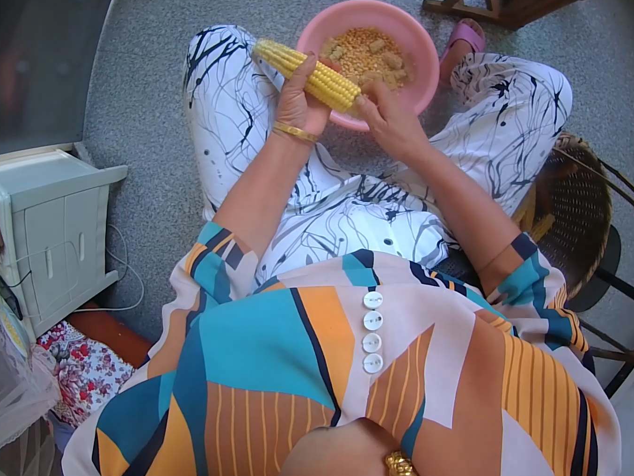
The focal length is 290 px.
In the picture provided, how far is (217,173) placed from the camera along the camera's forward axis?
33.0cm

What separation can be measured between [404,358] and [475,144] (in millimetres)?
295

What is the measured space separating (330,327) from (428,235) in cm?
17.8

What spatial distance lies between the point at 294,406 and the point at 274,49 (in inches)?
14.59

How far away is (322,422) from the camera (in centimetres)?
14.4

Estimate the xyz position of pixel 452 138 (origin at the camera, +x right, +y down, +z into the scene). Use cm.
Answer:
(18.5, -13.3, 34.5)

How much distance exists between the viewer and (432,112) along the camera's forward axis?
2.175 ft

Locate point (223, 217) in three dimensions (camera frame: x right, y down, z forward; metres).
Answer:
(-0.104, -0.022, 0.308)

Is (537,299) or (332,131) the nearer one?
(537,299)

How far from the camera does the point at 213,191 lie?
1.116 ft

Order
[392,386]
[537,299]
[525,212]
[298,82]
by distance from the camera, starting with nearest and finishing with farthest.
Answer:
1. [392,386]
2. [537,299]
3. [298,82]
4. [525,212]

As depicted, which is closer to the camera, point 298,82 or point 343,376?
point 343,376

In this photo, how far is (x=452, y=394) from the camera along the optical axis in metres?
0.15

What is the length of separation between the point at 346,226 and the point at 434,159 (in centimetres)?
13.0

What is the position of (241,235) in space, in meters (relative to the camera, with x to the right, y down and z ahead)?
(-0.081, -0.003, 0.303)

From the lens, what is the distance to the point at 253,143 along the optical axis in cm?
33.8

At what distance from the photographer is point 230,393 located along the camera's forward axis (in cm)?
15.8

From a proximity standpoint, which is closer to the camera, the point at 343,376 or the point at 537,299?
the point at 343,376

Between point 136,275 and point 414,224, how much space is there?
100.9 cm

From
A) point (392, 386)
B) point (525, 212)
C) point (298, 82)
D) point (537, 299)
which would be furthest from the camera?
point (525, 212)

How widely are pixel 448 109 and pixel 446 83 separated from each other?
2.81 inches

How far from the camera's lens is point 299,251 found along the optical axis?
29.5 cm

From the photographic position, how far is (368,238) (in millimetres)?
285
